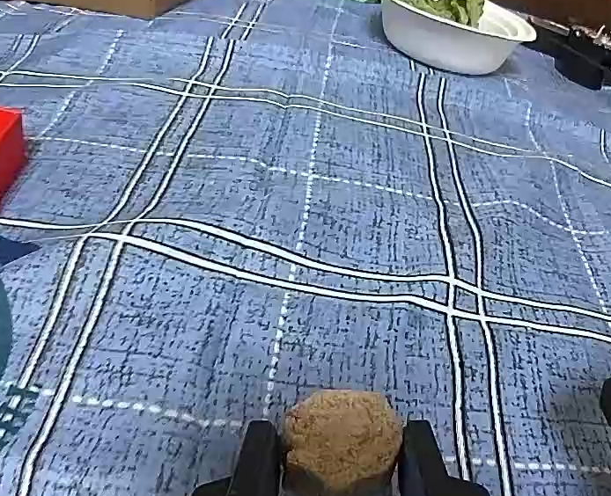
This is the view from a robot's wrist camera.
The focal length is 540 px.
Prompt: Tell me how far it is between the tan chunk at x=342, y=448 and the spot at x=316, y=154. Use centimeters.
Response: 21.4 centimeters

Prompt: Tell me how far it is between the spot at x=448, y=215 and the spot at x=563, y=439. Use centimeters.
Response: 13.4 centimeters

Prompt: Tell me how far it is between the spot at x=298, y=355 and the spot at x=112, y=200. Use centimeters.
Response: 12.2 centimeters

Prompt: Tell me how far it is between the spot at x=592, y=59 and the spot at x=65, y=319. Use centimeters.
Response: 53.9 centimeters

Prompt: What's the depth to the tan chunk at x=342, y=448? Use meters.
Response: 0.110 meters

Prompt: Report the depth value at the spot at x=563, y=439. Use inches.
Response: 7.2 inches

